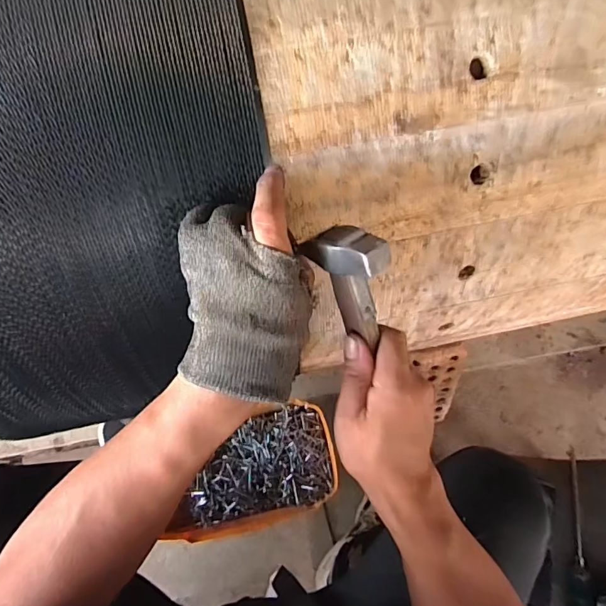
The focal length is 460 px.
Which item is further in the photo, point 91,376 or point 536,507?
point 536,507

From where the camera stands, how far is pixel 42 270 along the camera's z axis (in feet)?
1.15

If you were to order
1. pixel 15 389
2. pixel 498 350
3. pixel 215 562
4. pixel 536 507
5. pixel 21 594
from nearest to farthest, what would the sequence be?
pixel 21 594, pixel 15 389, pixel 536 507, pixel 215 562, pixel 498 350

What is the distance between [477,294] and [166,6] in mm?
377

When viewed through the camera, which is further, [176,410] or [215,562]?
[215,562]

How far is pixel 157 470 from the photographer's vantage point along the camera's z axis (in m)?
0.31

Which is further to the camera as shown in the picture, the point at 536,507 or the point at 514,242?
the point at 536,507

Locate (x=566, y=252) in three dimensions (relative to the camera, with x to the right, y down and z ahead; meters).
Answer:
(0.259, -0.049, 0.461)

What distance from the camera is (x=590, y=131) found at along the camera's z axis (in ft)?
1.29

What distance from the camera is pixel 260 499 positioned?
19.63 inches

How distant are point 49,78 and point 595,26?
0.41 metres

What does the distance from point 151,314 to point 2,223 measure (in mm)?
128

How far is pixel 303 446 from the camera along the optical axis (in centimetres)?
52.2

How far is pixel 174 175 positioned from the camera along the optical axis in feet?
1.12

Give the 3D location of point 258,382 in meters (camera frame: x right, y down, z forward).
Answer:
(-0.031, 0.054, 0.309)

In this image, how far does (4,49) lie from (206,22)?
0.455 feet

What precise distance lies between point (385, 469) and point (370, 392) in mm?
58

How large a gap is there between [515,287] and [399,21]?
0.918ft

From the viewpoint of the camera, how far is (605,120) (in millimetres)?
394

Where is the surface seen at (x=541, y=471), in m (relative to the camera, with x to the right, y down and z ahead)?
(0.348, 0.247, 0.679)

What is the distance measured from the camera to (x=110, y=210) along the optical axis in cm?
34.3

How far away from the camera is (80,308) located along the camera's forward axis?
373 mm

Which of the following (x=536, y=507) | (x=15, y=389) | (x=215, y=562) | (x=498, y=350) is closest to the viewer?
(x=15, y=389)
